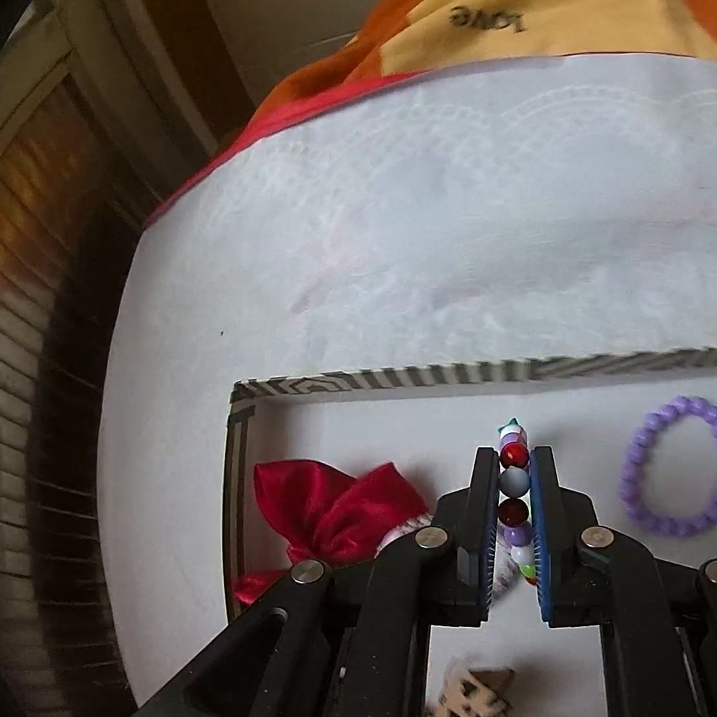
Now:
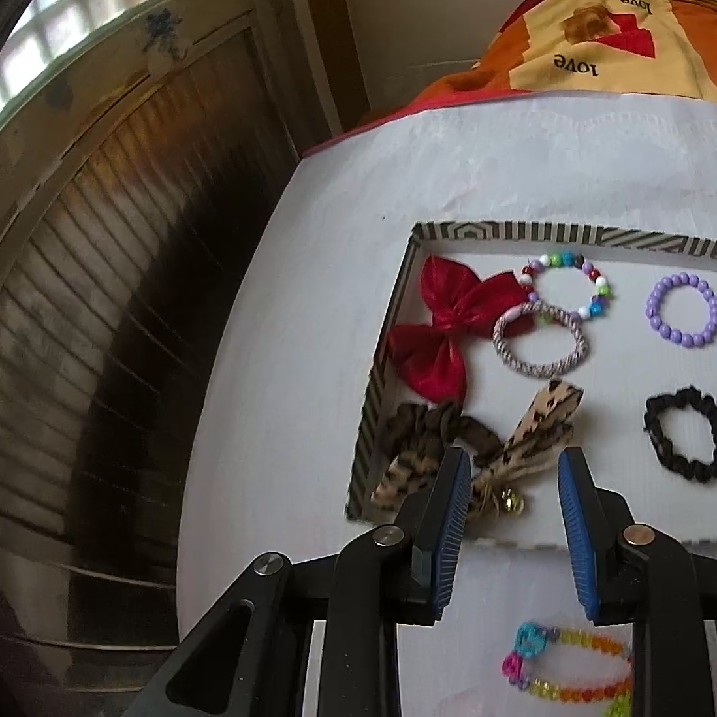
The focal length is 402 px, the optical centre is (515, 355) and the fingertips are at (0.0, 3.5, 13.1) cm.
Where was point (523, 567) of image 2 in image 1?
out of view
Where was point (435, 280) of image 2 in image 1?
[276, 494]
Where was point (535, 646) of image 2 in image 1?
out of view
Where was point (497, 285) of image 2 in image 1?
[372, 490]
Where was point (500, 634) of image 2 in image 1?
out of view
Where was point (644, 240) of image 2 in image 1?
[616, 365]
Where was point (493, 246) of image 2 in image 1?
[358, 396]
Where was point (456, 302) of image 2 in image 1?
[314, 528]
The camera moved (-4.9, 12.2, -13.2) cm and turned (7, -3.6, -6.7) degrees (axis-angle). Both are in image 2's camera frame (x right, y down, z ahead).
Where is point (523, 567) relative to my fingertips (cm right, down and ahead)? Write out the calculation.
Same point in image 1: out of view, so can't triangulate
Estimated depth ≈ 21.0 cm
Right of the camera ≈ 0.5 cm
Down from the camera ≈ 12.3 cm
From the fingertips = (right, down, depth) − fingertips = (0.5, 12.3, 21.0) − (0.0, 3.5, 13.1) = (0.5, 8.8, 7.9) cm
Between the fingers? no
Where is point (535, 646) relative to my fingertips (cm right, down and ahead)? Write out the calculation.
Same point in image 1: out of view, so can't triangulate
Estimated depth ≈ 17.8 cm
Right of the camera ≈ 1.1 cm
Down from the camera ≈ 15.9 cm
From the fingertips = (right, down, depth) − fingertips = (1.1, 15.9, 17.8) − (0.0, 3.5, 13.1) = (1.1, 12.4, 4.7) cm
Between the fingers? no
